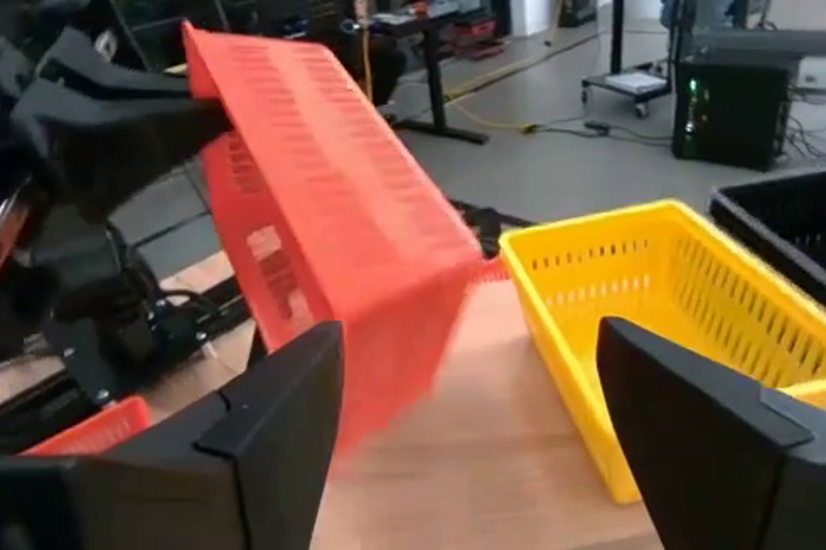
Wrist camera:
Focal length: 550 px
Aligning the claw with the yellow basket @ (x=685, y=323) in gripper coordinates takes 5.5 inches right and 3.8 inches down.
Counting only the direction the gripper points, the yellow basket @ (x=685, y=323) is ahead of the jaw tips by 7.3 inches.
